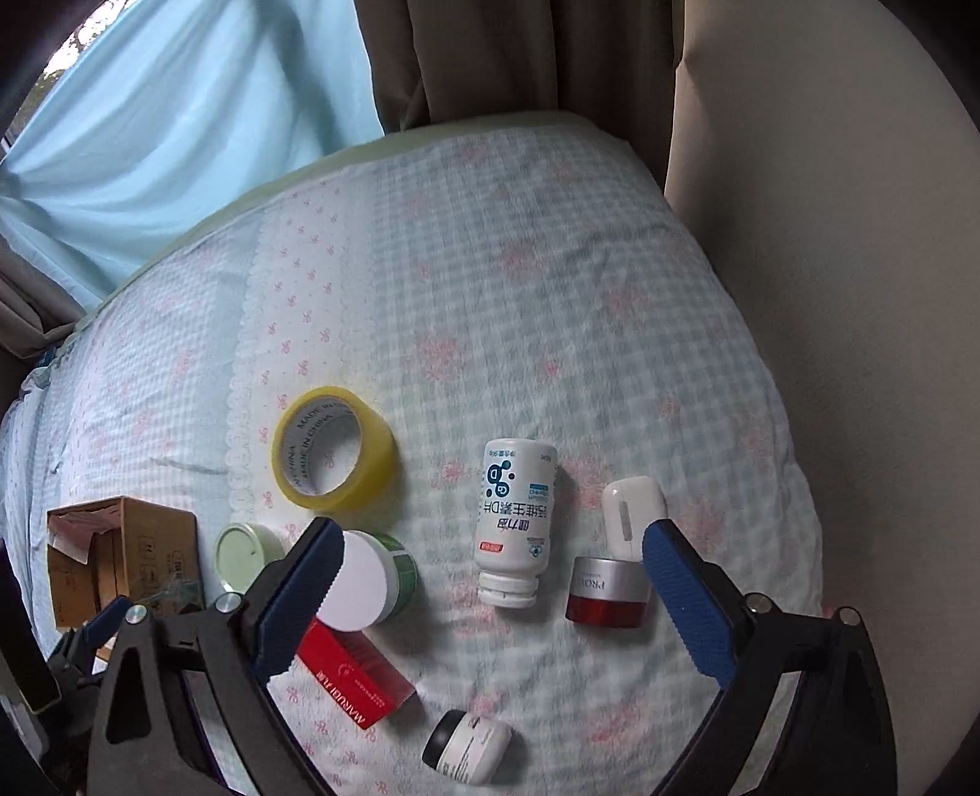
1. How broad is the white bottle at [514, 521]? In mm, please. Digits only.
46
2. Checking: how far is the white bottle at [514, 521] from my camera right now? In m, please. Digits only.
0.219
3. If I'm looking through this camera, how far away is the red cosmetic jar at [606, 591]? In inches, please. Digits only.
7.7
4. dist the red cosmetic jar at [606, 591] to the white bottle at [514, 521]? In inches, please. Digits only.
2.8
